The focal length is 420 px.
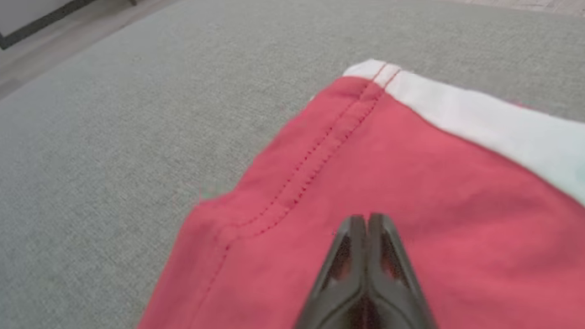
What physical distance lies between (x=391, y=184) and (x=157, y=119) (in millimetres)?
170

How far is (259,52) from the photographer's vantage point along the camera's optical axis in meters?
0.287

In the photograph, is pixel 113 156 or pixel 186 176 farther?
pixel 113 156

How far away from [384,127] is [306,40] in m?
0.155

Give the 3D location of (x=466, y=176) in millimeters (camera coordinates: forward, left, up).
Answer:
(121, -53, -4)

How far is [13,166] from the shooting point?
281 mm

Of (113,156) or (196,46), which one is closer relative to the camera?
(113,156)

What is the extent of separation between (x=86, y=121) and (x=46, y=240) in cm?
10.6

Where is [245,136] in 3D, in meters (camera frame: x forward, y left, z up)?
(0.213, 0.022, 0.014)

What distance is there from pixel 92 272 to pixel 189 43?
216mm

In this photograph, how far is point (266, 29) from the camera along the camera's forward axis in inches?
12.61

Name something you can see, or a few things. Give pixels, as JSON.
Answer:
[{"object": "garment", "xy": [512, 253]}]

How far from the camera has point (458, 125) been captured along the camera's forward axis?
13.7 centimetres

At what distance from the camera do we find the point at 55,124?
0.306 meters

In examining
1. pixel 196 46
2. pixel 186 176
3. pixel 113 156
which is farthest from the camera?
pixel 196 46

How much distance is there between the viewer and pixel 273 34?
30.9 cm

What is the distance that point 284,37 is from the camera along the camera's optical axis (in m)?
0.298

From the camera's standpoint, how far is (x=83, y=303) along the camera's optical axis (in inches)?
6.66
